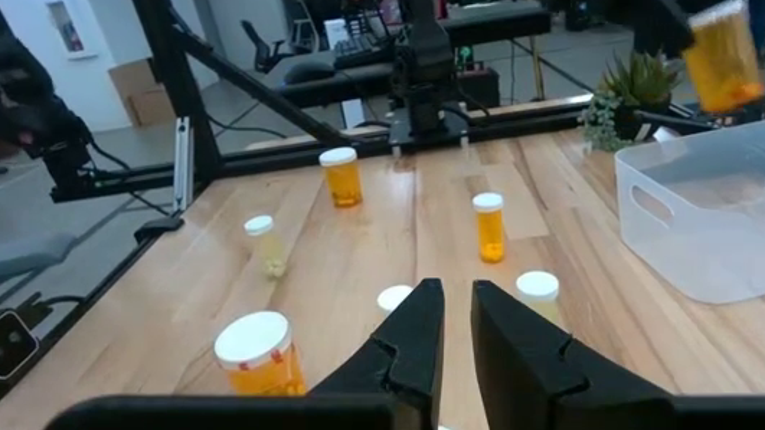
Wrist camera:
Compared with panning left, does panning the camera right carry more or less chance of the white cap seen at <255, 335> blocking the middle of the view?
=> less
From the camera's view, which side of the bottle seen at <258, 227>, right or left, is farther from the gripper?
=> left
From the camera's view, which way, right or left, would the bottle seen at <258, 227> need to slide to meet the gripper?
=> right
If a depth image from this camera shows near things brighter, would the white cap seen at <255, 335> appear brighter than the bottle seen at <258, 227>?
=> yes
